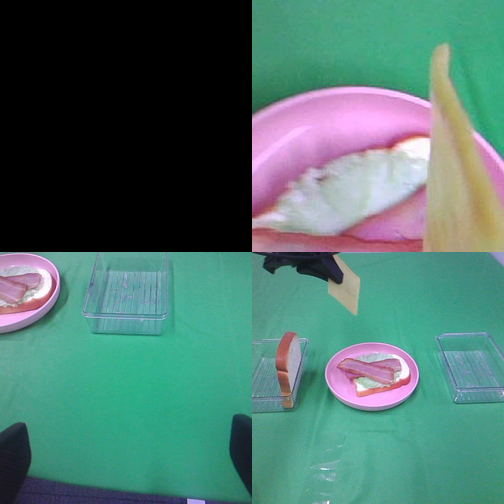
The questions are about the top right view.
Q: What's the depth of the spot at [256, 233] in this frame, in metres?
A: 0.317 metres
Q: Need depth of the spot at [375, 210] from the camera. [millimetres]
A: 339 millimetres
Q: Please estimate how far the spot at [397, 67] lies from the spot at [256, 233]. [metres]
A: 0.138 metres
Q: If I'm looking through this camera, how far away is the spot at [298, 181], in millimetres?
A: 335 millimetres
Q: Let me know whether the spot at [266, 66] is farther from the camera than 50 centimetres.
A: no
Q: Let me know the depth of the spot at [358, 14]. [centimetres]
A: 39.4 centimetres
